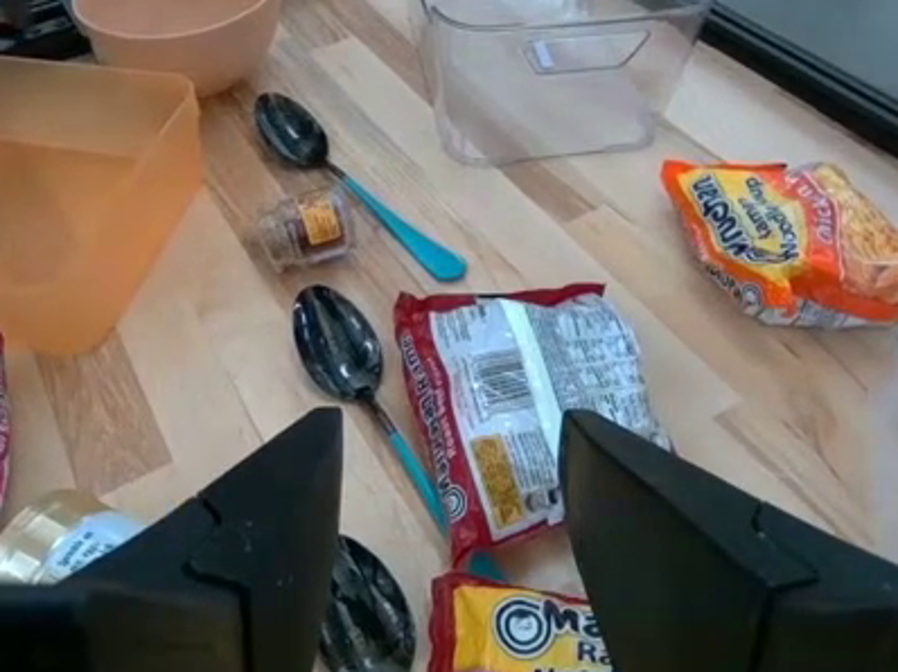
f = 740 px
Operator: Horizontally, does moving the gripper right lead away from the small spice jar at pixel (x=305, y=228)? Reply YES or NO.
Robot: YES
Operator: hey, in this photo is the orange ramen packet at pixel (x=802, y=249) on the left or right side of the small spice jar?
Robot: right
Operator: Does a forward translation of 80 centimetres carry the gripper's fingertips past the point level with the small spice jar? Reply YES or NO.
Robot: YES
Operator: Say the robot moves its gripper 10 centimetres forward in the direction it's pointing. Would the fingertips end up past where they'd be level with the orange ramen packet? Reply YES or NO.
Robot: NO
